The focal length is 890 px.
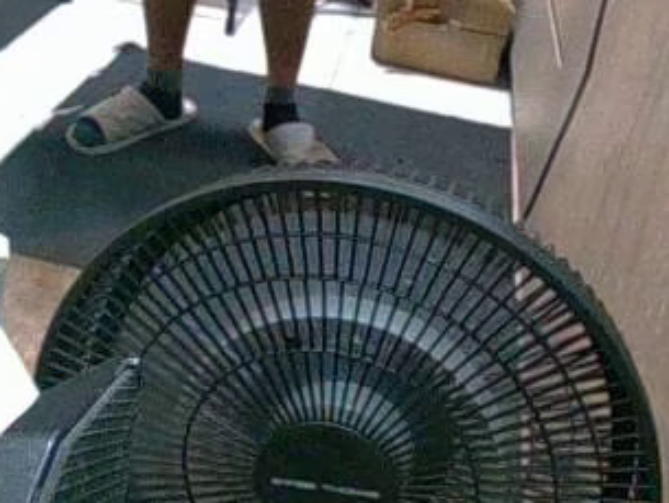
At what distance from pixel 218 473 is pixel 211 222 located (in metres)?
0.147

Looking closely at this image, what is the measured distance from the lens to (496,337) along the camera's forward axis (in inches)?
17.73

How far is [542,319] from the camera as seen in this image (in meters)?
0.441

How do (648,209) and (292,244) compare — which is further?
(648,209)

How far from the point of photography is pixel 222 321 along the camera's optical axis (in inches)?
18.57

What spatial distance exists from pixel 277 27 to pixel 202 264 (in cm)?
116.5

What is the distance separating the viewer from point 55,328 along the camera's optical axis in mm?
477

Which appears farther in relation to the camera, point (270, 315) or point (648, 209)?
point (648, 209)

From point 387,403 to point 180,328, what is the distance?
116 millimetres

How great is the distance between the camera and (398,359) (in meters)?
0.458

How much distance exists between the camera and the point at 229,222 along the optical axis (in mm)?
452

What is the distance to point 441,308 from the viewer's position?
44.9cm

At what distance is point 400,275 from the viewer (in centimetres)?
44.6

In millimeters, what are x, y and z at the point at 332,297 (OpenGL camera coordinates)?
(-2, -24, -455)

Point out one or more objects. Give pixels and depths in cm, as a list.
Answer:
- black floor fan [356,444]: 47.5 cm

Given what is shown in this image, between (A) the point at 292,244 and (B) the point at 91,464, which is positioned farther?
(A) the point at 292,244

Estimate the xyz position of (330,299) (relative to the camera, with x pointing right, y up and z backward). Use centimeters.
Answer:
(-0.3, -2.5, -45.5)

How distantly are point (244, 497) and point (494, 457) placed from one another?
0.142m
